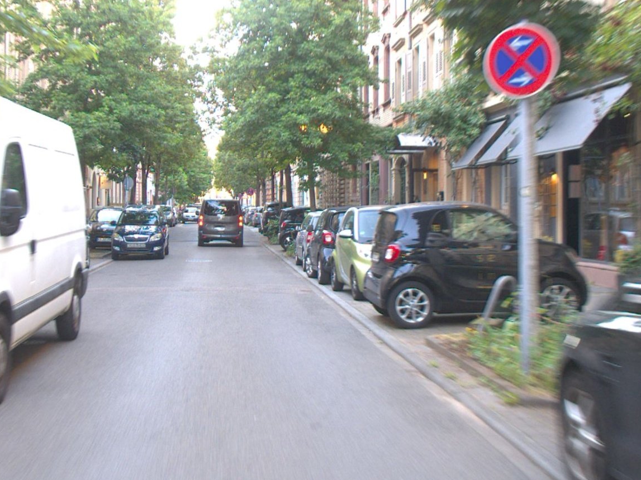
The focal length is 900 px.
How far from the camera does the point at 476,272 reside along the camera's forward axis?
1170 cm

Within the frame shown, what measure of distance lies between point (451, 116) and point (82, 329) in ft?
47.4

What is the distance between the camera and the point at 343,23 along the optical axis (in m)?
26.9

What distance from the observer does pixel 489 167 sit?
76.2 feet

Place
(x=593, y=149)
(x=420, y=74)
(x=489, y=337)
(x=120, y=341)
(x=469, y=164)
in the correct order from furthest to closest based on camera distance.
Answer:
(x=420, y=74), (x=469, y=164), (x=593, y=149), (x=120, y=341), (x=489, y=337)

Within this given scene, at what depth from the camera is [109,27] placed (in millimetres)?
27361

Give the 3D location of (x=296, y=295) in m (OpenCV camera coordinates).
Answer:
(-0.44, 0.95, 16.32)

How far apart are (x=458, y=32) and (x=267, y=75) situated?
1962cm

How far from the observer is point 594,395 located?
5034mm

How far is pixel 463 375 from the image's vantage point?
27.8 ft

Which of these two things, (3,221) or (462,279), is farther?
(462,279)

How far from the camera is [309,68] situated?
1079 inches

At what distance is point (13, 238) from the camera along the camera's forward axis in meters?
7.02

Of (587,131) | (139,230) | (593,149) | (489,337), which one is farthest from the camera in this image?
(139,230)

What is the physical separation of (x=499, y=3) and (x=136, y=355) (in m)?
4.88

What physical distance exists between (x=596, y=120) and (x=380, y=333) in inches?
227

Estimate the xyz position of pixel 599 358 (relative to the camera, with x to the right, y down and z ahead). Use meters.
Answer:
(1.40, 0.56, 4.71)

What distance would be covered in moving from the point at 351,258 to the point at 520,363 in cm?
788

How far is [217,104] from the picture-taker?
37109 millimetres

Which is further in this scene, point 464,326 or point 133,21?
point 133,21

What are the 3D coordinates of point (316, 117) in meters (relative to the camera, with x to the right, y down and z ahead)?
(-0.12, -3.50, 26.93)

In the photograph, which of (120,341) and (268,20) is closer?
(120,341)

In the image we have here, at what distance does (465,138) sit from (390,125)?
536 inches
